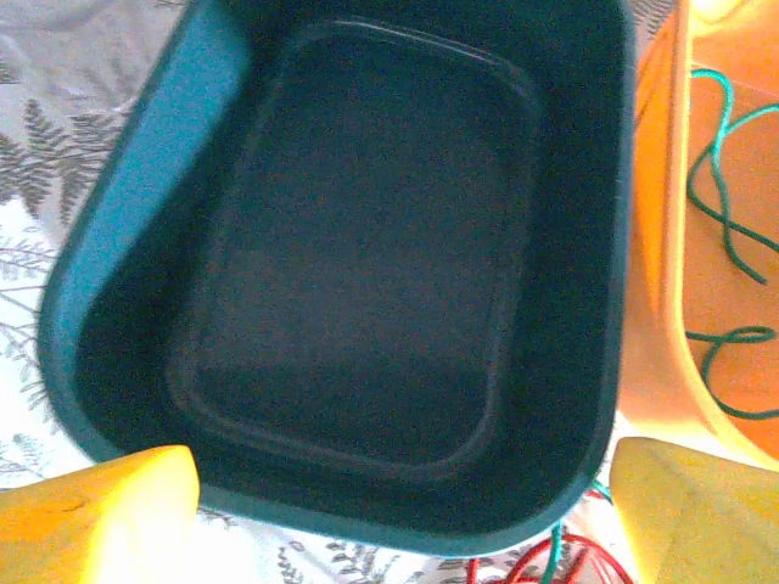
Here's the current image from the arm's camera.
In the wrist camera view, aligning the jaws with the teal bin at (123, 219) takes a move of 9 cm to the left and 3 cm up.
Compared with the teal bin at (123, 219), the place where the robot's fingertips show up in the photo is lower.
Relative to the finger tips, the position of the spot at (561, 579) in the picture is lower.
